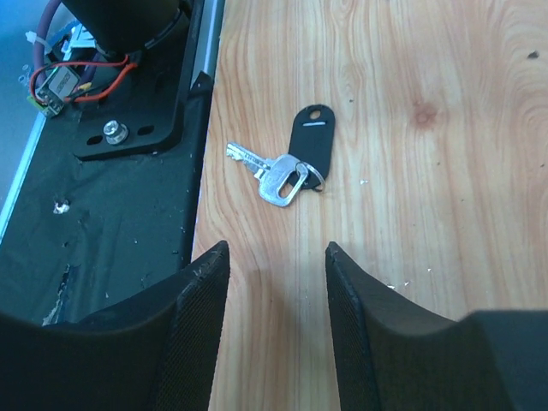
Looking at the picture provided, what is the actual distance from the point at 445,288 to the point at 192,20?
0.22 meters

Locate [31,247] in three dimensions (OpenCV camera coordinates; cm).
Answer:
(-13.3, 2.3, 20.8)

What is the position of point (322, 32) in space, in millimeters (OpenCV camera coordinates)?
(29, -103, 216)

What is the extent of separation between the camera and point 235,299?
162 mm

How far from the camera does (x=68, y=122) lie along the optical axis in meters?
0.25

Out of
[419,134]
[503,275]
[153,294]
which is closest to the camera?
[153,294]

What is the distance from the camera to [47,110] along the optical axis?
24.8cm

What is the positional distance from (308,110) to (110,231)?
0.12 metres

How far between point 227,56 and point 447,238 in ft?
0.56

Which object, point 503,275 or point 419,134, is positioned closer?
point 503,275

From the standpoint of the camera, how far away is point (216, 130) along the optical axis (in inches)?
8.18

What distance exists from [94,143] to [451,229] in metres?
0.20

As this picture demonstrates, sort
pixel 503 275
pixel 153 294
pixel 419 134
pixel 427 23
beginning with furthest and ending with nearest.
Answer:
1. pixel 427 23
2. pixel 419 134
3. pixel 503 275
4. pixel 153 294

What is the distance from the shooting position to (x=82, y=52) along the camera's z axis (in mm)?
284

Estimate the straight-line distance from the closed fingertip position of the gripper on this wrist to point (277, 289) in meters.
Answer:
0.02

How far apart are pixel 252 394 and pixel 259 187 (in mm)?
91

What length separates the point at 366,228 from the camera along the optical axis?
15.6 cm

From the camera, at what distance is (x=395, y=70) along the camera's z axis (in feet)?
0.61

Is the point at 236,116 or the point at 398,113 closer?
the point at 398,113

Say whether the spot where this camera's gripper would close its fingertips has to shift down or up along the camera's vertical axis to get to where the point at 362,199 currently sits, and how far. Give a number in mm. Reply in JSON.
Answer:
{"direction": "up", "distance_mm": 21}

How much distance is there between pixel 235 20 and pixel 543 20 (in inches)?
6.93

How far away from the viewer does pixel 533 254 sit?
13.1 cm

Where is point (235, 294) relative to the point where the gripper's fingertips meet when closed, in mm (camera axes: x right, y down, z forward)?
(-18, 20, 13)

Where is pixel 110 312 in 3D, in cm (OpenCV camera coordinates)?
(-3.5, 2.3, 8.1)

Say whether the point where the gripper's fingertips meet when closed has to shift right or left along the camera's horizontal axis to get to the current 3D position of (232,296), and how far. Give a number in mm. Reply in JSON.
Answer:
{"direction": "left", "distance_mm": 19}

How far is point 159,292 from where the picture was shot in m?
0.09

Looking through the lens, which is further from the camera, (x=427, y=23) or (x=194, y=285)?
(x=427, y=23)
